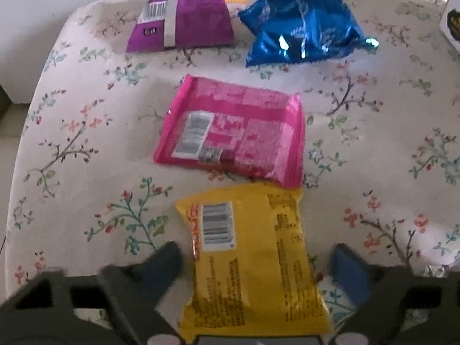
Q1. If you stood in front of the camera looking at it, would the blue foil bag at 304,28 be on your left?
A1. Yes

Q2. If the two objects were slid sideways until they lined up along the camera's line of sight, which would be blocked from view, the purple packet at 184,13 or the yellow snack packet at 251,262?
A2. The purple packet

